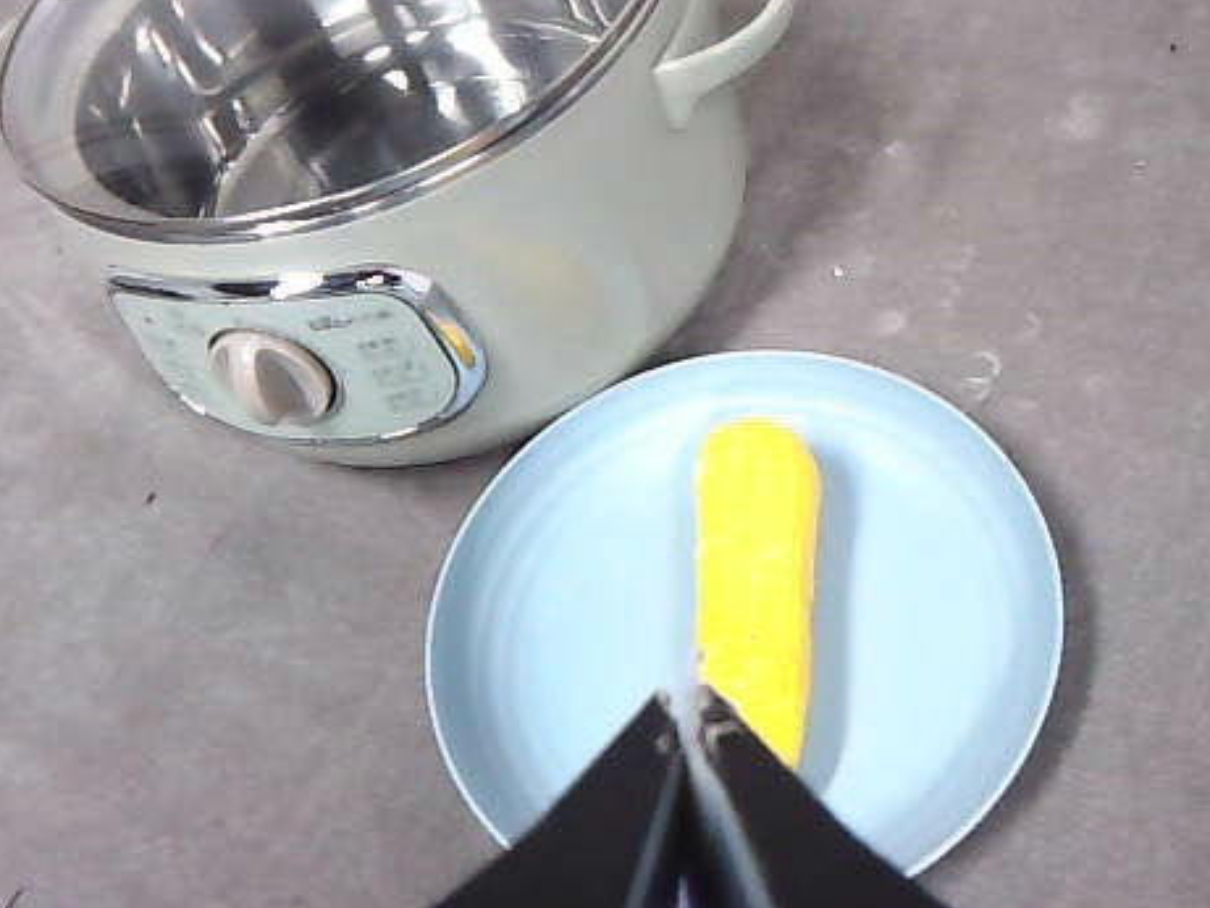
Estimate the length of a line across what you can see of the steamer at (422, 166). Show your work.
Real size ~ 24.2 cm
Edges: (17, 166), (744, 166)
Size in the image = 744 - 17 = 727 px
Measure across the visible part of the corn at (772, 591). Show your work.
Real size ~ 3.7 cm
Edges: (696, 591), (814, 591)
Size in the image = 814 - 696 = 118 px
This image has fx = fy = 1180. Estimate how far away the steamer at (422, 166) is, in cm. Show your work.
Distance from the camera = focal length * real size / size in the image = 1180 * 24.2 / 727 = 39.3 cm
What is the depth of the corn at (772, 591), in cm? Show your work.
Distance from the camera = focal length * real size / size in the image = 1180 * 3.7 / 118 = 37.0 cm
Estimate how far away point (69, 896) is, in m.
0.386
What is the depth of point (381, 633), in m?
0.418
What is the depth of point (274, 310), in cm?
35.7
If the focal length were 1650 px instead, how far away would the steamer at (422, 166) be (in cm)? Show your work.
Distance from the camera = focal length * real size / size in the image = 1650 * 24.2 / 727 = 54.9 cm
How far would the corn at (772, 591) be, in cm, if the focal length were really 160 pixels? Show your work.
Distance from the camera = focal length * real size / size in the image = 160 * 3.7 / 118 = 5.0 cm
